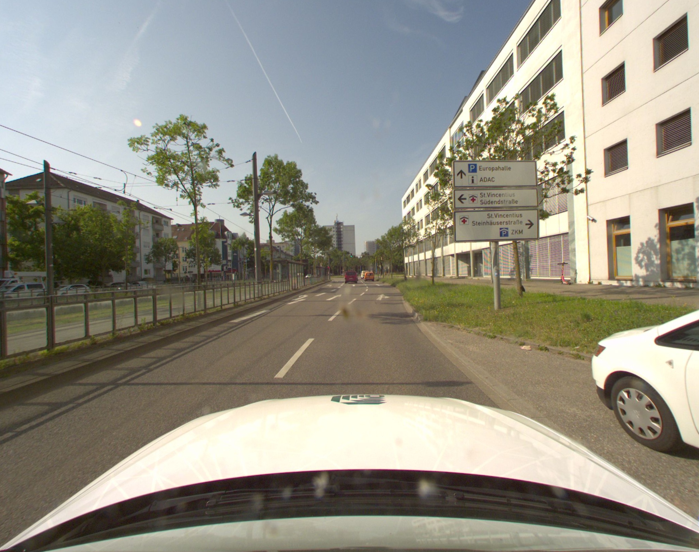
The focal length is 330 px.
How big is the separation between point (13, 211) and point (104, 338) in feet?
161

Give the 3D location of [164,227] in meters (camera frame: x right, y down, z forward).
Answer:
(-40.12, -10.37, 71.60)

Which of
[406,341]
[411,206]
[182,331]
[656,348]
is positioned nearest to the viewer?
[656,348]

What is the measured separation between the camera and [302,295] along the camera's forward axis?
899 inches

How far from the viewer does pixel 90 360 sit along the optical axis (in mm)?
5466

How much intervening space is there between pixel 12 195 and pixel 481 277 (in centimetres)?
6365

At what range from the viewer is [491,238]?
33.4 ft

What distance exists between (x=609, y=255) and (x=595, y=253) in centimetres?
89

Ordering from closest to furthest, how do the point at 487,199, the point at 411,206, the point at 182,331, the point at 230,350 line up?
the point at 230,350
the point at 182,331
the point at 487,199
the point at 411,206

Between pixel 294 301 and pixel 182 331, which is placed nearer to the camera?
pixel 182 331

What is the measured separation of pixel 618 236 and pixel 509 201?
33.3 feet

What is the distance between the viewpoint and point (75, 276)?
44.9 meters

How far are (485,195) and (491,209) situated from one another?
768mm

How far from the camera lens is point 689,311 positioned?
2.35 metres

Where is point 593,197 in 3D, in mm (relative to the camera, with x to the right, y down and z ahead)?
(12688, -4031, 16699)

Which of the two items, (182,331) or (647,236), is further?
(647,236)

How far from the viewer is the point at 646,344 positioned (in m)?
2.63

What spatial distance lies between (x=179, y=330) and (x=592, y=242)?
63.5 ft

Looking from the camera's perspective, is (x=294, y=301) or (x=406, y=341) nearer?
(x=406, y=341)

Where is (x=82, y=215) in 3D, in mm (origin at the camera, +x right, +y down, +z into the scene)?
(-34739, -7867, 42923)

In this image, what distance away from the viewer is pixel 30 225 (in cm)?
4194

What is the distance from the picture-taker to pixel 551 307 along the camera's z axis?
902 cm

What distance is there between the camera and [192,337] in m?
8.03
